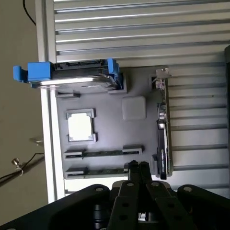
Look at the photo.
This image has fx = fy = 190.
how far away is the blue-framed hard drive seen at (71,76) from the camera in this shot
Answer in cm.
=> 21.8 centimetres
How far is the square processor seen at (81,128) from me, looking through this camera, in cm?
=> 35.5 centimetres
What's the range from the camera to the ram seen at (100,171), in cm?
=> 36.3 centimetres
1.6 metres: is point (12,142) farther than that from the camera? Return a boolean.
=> false
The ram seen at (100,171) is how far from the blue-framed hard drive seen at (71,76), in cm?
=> 21.2 centimetres
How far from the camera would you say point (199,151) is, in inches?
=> 14.0 inches
